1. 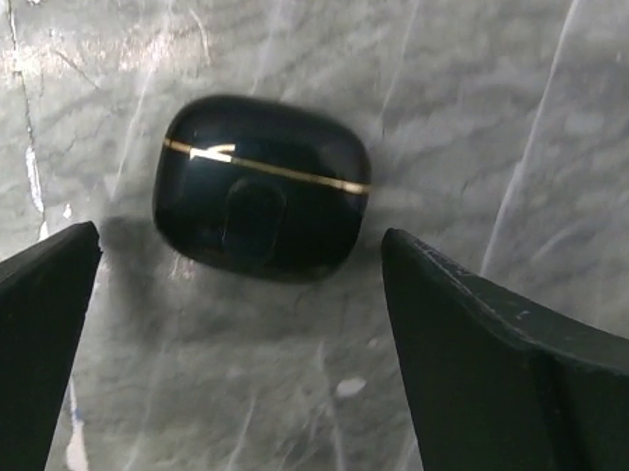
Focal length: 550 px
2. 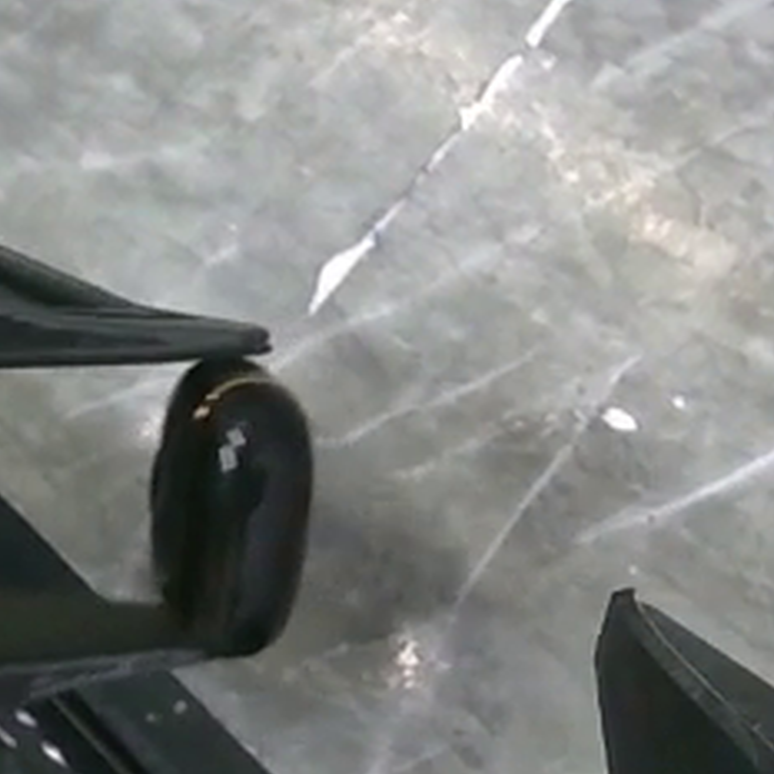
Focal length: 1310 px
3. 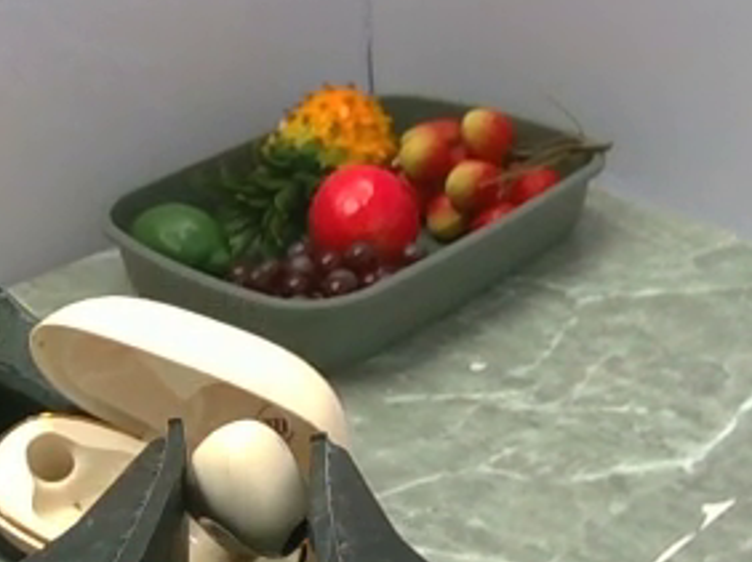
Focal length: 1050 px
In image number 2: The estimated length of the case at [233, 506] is five centimetres.
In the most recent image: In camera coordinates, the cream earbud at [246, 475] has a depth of thirteen centimetres.
